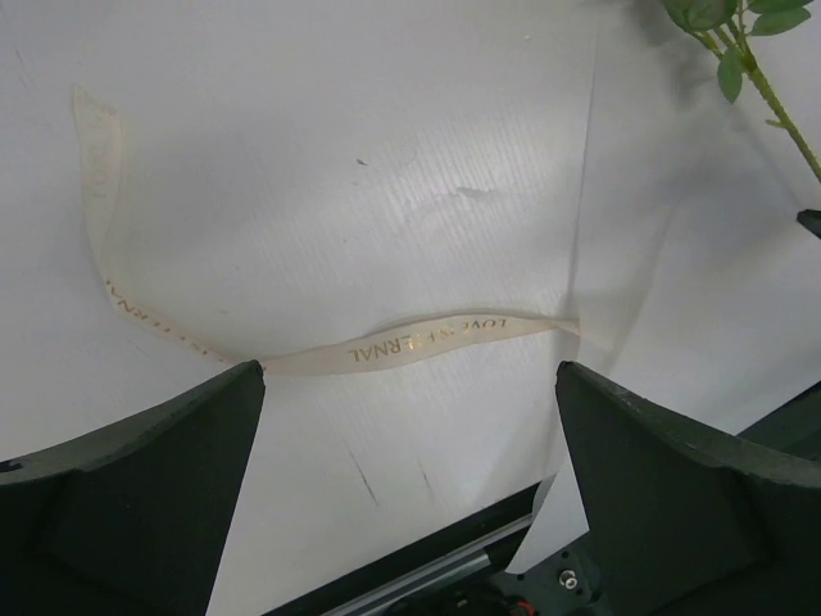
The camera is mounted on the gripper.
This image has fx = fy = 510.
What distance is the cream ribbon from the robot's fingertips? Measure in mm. 197
